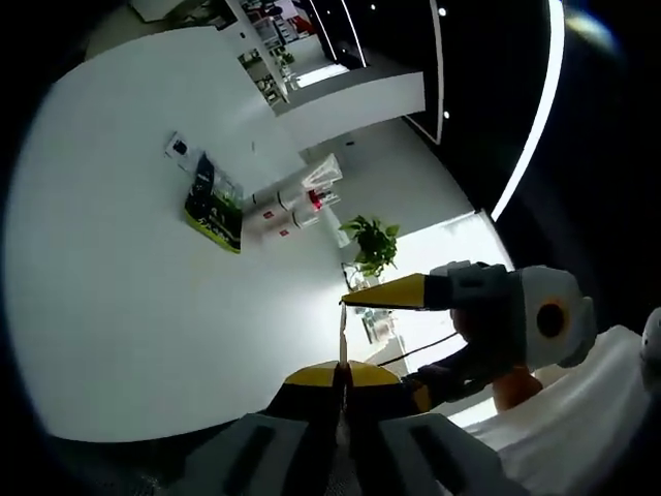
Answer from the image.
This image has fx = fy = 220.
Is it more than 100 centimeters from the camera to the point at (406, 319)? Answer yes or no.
yes

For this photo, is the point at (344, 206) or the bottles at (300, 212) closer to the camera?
bottles at (300, 212)

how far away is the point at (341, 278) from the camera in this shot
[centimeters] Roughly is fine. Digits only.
102

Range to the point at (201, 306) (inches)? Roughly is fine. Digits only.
8

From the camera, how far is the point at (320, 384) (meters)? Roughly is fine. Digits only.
0.08

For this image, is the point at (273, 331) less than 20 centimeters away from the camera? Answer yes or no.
no

